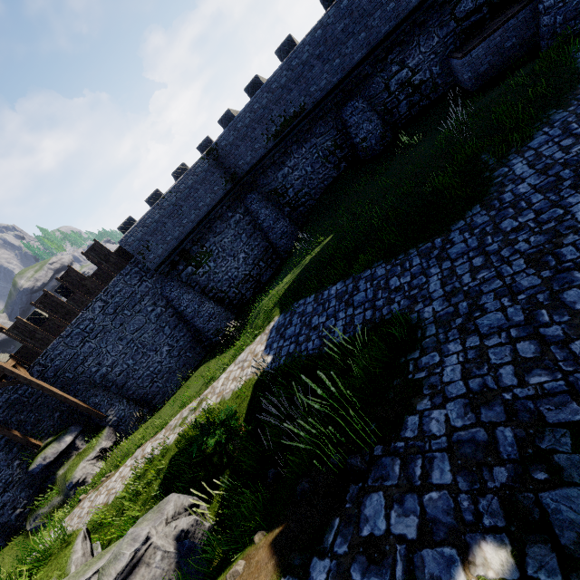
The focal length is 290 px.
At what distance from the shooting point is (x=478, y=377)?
3.97m

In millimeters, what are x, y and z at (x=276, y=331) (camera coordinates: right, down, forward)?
(-485, 1522, 10703)

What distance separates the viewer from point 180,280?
779 inches

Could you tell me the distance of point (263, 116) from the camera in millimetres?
16953

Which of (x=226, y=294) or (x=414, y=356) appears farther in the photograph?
(x=226, y=294)

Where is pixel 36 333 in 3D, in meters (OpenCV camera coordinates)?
(-14.82, 2.52, 16.97)

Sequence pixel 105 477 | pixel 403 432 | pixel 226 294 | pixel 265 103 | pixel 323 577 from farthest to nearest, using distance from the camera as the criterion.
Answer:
pixel 226 294 → pixel 265 103 → pixel 105 477 → pixel 403 432 → pixel 323 577

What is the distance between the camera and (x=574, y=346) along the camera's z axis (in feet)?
12.0

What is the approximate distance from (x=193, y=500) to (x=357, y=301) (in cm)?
616

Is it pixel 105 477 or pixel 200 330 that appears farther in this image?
pixel 200 330

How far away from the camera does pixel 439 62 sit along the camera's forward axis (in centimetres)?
1460

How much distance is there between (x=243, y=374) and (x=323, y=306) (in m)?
3.76

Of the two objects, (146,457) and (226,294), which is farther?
(226,294)

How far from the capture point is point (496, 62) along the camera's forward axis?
12.5 metres

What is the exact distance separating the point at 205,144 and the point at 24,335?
17.5 m

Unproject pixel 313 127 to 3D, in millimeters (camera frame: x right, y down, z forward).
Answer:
(1383, -9738, 17359)

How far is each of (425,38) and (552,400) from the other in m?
17.7

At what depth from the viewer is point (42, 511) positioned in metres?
16.0

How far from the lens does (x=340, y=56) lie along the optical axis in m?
14.7

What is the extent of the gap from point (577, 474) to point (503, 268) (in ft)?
12.9

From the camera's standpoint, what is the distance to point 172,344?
20234 millimetres

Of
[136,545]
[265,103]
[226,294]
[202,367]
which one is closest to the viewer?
[136,545]

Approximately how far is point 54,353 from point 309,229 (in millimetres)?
17098
